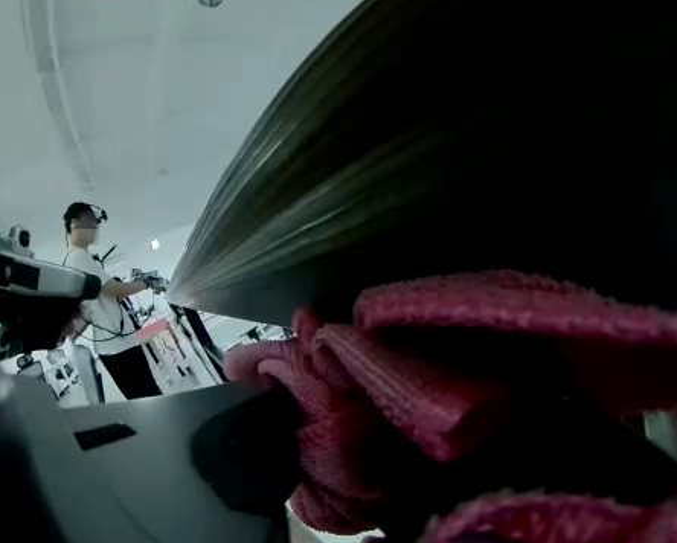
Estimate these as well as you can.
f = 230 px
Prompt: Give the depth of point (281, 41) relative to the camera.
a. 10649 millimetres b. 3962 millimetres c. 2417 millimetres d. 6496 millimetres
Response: c. 2417 millimetres

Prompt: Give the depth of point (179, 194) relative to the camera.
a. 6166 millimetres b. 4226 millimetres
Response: b. 4226 millimetres

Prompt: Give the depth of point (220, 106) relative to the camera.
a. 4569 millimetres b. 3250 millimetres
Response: b. 3250 millimetres

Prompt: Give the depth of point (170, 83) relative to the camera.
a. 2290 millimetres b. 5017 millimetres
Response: a. 2290 millimetres

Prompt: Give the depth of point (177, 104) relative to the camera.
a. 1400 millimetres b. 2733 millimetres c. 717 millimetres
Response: b. 2733 millimetres

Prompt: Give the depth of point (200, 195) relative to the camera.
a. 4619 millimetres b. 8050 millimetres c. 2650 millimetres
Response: a. 4619 millimetres

